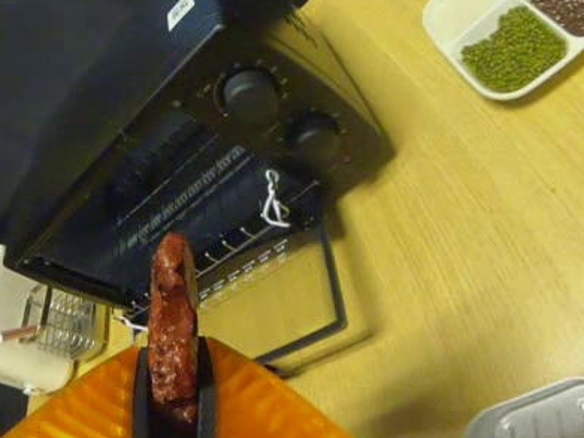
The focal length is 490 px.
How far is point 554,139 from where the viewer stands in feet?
0.90

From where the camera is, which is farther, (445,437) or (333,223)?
(333,223)

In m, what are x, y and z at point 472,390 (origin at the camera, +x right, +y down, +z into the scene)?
(0.109, 0.113, 0.251)

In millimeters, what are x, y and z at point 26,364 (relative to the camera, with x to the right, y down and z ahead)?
(-343, 241, 563)

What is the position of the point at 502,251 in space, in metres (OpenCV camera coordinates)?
(0.131, 0.027, 0.278)

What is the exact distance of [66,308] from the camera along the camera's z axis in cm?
57.7

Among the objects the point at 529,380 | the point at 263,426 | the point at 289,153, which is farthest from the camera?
the point at 289,153

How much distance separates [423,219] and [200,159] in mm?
250

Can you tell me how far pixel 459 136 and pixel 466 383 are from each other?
0.19 m

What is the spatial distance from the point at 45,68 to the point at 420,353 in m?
0.65

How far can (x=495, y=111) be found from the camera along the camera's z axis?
0.32 metres

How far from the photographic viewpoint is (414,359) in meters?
0.29

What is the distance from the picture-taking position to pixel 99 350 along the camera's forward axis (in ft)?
1.92

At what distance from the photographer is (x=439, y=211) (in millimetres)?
326

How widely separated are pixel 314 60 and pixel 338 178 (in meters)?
0.11

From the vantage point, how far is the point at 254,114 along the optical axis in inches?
11.99

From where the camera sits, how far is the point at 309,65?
311mm

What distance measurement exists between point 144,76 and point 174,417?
0.28 meters

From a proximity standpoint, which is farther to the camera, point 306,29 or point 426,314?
point 306,29

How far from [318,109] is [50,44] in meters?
0.49

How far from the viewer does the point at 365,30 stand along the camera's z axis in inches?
18.35

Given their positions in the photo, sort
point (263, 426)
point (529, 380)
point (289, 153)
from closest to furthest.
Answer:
point (263, 426) → point (529, 380) → point (289, 153)

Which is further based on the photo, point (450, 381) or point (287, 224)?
point (287, 224)
